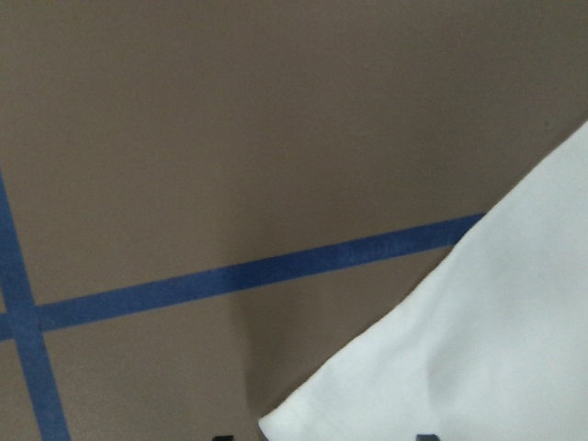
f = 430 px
true distance the surface at (572, 368) to the surface at (436, 222): 3.3in
real distance the surface at (501, 226) to the surface at (116, 369): 6.1in
camera depth of the surface at (304, 368): 6.4in
the surface at (286, 401) distance from viewpoint: 6.4in
